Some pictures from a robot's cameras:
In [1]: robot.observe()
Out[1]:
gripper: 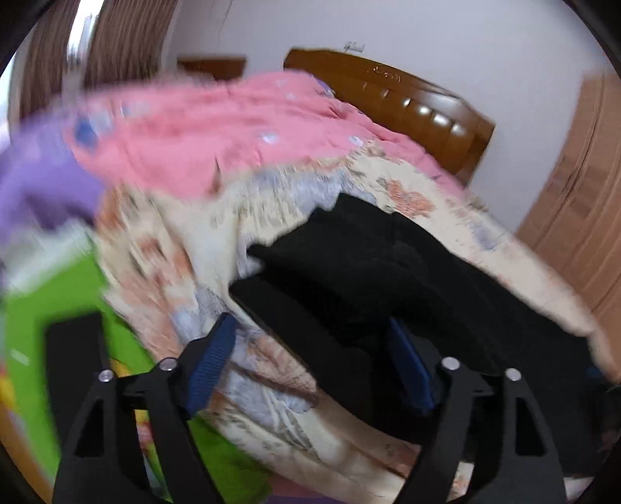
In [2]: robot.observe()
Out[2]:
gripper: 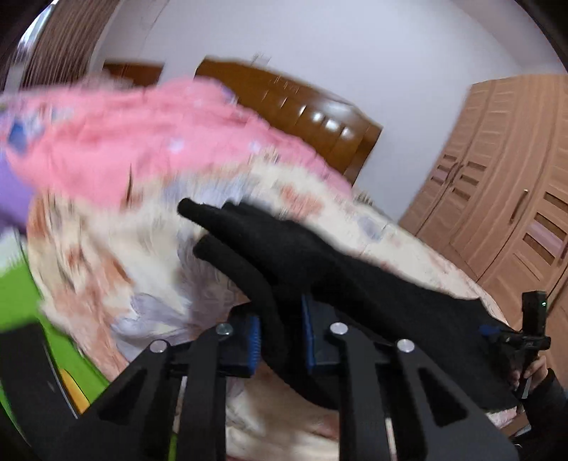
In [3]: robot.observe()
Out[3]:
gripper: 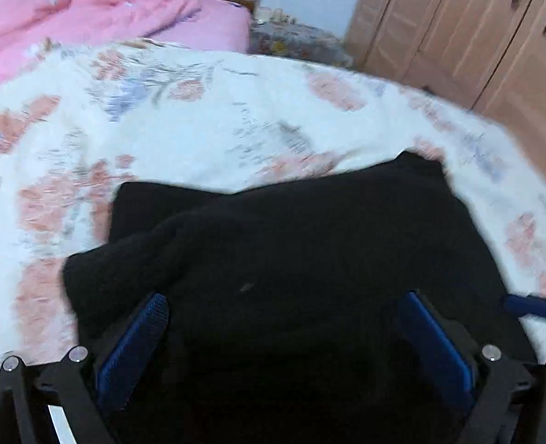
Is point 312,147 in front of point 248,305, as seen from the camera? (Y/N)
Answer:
N
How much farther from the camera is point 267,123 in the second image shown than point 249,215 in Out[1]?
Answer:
147.3 cm
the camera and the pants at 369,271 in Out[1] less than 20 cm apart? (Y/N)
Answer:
Y
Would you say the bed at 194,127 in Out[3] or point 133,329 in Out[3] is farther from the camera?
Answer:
The bed at 194,127 in Out[3]
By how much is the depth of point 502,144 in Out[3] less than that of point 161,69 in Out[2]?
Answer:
122.4 cm
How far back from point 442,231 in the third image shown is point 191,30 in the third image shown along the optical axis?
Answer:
Roughly 61.0 cm
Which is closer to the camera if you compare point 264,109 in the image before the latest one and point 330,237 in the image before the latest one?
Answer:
Point 330,237 in the image before the latest one
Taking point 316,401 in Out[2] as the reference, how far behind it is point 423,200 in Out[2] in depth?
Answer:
Roughly 152.8 cm
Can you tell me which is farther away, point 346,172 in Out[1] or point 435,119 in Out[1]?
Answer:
Point 435,119 in Out[1]
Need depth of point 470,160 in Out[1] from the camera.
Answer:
Roughly 135.6 cm
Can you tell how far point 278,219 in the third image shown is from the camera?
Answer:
Roughly 14.0 cm
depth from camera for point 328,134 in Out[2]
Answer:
Roughly 162.4 cm
